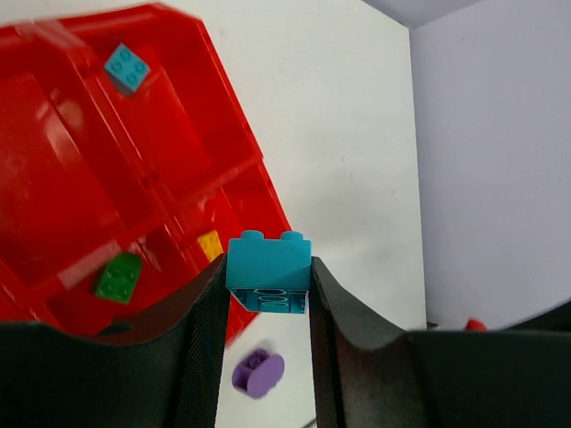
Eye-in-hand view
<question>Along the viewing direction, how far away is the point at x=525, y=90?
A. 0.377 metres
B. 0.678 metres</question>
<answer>B</answer>
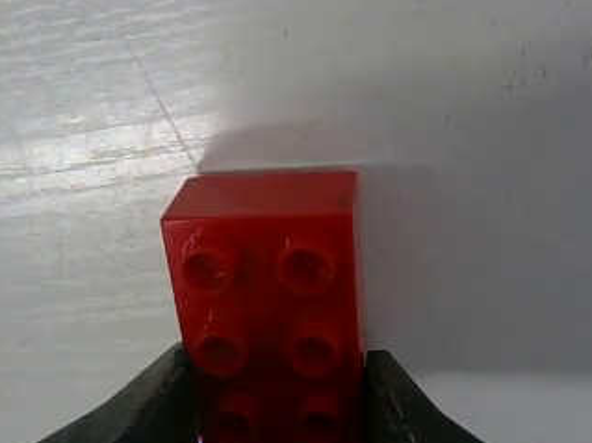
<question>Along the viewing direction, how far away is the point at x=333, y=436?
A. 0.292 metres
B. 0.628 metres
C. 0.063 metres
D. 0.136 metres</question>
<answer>D</answer>
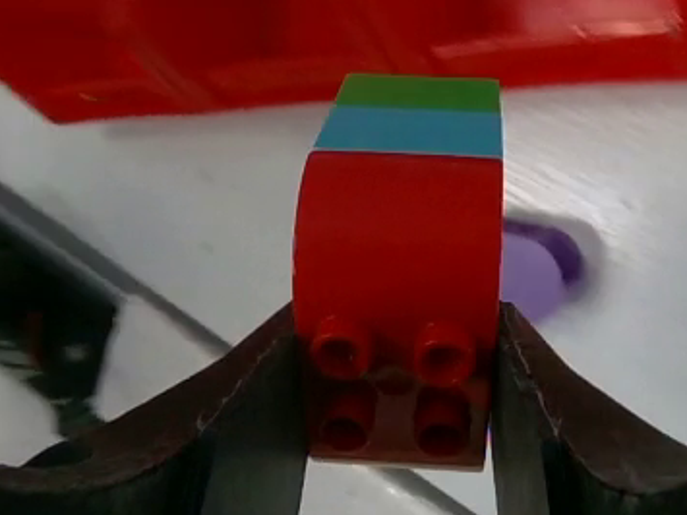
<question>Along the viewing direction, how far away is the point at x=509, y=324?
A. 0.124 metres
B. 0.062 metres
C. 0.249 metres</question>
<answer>A</answer>
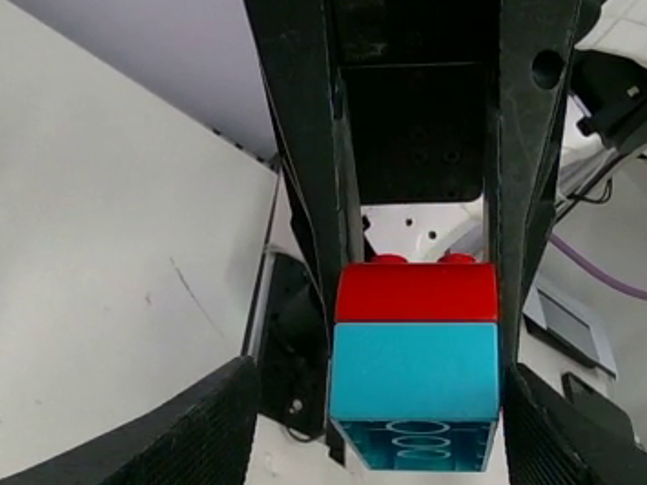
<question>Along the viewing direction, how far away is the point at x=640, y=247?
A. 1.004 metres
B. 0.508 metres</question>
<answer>A</answer>
